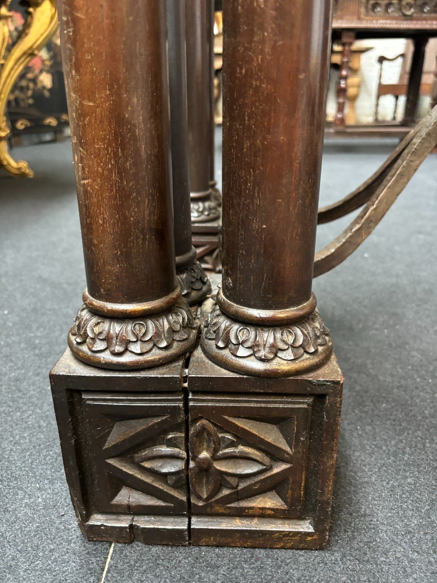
In the depth comparison of pixel (x=69, y=42) and the square wooden plinth at (x=218, y=464), the closer one is pixel (x=69, y=42).
The distance separating the carved column base at (x=133, y=338) and the square wooden plinth at (x=218, y=464) is roughly 11.8 cm.
The scene depth at pixel (x=295, y=170) is 52.3 cm.
In this image, the depth of the carved column base at (x=133, y=338) is roughly 56.1 cm.
